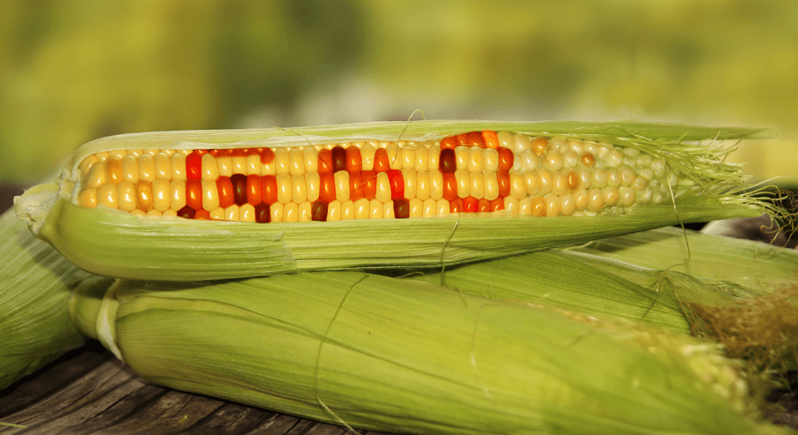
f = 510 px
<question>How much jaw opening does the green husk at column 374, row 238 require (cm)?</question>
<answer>It's about 4.2 cm across.</answer>
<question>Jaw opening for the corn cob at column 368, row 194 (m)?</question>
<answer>My estimate is 0.041 m.</answer>
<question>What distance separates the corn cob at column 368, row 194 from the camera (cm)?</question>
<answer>Its depth is about 15.5 cm.</answer>
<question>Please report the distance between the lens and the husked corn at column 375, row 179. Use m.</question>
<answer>Looks like 0.155 m.</answer>
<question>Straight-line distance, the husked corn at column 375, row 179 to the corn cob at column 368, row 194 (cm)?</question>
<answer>Straight line: 0.5 cm.</answer>
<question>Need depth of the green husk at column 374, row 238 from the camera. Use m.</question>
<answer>About 0.152 m from the camera.</answer>
